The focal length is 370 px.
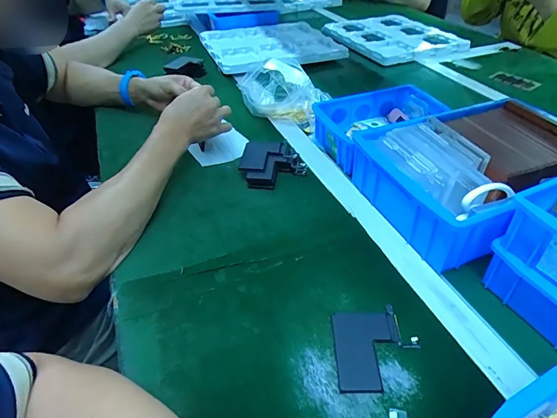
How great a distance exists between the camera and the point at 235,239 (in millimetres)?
465

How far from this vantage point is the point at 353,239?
0.455 m

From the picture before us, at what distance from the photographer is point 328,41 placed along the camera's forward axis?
1033 mm

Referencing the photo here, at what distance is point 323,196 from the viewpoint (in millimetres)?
529

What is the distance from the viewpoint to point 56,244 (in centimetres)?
38.0

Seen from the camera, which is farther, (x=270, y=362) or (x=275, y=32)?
(x=275, y=32)

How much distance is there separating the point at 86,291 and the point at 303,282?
0.762 feet

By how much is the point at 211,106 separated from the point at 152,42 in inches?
28.27

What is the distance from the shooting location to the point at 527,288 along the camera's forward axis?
1.165 ft

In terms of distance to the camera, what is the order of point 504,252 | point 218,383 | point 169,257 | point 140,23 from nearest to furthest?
point 218,383 < point 504,252 < point 169,257 < point 140,23

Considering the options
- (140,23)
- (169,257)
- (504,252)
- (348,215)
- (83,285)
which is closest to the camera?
(504,252)

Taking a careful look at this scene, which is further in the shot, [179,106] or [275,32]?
[275,32]

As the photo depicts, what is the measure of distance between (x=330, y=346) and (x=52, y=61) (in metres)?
0.706

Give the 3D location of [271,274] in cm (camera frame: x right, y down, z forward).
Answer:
(-0.8, 7.4, 41.9)

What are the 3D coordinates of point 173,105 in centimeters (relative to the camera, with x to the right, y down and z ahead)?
(-15.1, -15.1, 54.3)

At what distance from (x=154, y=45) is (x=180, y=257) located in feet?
2.971

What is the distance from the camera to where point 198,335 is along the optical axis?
365 millimetres

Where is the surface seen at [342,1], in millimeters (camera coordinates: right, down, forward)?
(261, -846, 1507)

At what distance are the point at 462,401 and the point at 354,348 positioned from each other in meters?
0.096

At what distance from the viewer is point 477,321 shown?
37.3cm

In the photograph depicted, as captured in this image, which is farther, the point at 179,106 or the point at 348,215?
the point at 179,106

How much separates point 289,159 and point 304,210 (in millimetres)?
107

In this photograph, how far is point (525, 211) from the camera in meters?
0.329
